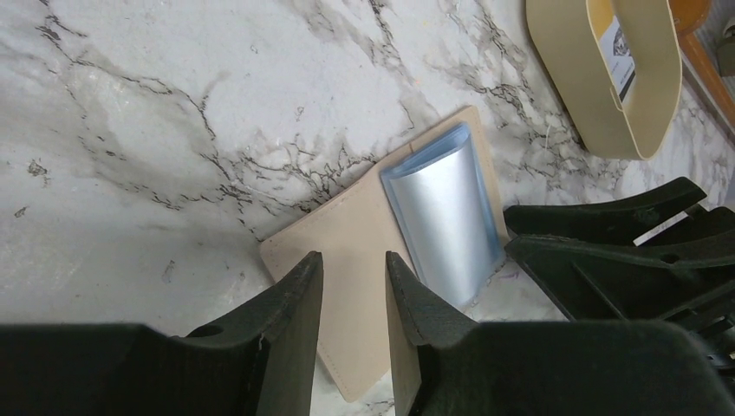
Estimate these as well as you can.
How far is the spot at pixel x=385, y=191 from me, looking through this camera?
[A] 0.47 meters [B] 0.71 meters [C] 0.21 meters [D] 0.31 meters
[C] 0.21 meters
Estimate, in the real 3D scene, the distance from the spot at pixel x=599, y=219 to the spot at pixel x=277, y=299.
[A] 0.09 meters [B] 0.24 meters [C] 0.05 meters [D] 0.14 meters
[B] 0.24 meters
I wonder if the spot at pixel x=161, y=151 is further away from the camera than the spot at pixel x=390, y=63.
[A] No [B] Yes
[A] No
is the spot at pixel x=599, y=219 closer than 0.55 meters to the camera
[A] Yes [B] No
[A] Yes
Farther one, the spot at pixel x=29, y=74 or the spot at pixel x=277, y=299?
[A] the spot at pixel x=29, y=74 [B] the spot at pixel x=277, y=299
[A] the spot at pixel x=29, y=74
